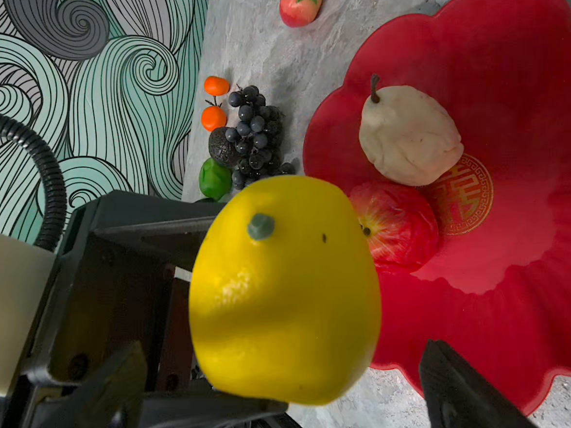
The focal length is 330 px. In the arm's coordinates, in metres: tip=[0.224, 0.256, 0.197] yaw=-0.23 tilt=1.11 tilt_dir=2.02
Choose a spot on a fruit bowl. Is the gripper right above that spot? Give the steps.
Fruit bowl: pixel (561, 283)
Where the gripper would land: (279, 359)
Gap right in the picture ~ 0.029 m
Gap up in the picture ~ 0.021 m
Picture right, in the arm's axes = (cos(yaw), sin(yaw)) = (cos(-0.23), sin(-0.23)) = (0.974, -0.228)
Picture up, in the arm's axes = (-sin(yaw), cos(yaw)) = (0.228, 0.974)
Move = gap right * picture right + gap up * picture up = 0.029 * (0.974, -0.228) + 0.021 * (0.228, 0.974) = (0.033, 0.014) m
Target = tip + move = (0.224, 0.256) + (0.033, 0.014) = (0.257, 0.270) m
Distance to move = sqrt(0.033**2 + 0.014**2) = 0.036 m
Lined up (within 0.02 m)? 0.036 >= 0.02, so no
